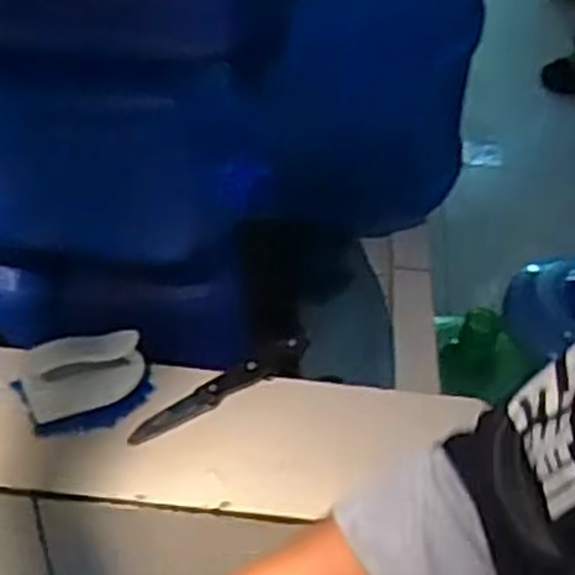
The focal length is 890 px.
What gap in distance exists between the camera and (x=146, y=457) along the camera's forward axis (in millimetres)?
687

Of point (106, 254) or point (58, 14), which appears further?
point (106, 254)

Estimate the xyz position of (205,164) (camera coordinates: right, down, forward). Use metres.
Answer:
(-0.062, -0.090, 0.673)

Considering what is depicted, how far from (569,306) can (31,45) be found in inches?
45.99

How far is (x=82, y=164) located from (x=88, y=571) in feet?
1.185

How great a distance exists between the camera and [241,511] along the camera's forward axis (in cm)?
67.0

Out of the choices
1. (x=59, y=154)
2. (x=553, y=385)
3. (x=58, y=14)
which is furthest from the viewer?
(x=59, y=154)

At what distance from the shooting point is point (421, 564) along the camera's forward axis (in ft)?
1.477

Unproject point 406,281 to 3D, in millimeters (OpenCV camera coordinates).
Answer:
(144, -5, 1102)

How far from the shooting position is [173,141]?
0.649 m

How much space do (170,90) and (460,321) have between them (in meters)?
0.952

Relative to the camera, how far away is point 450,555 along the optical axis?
452 millimetres

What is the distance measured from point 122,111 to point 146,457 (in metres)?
0.263

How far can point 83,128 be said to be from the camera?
629mm

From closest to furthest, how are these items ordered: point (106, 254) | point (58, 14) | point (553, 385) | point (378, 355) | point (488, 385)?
point (553, 385)
point (58, 14)
point (106, 254)
point (378, 355)
point (488, 385)

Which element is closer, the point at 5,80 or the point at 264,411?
the point at 5,80

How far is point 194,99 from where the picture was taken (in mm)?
623

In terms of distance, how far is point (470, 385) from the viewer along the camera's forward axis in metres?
1.433

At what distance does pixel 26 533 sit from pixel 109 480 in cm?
17.3

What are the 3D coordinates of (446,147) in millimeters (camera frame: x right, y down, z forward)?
(190, -166, 1119)

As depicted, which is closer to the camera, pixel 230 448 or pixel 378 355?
pixel 230 448

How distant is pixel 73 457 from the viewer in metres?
0.679

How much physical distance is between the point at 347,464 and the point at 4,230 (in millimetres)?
325
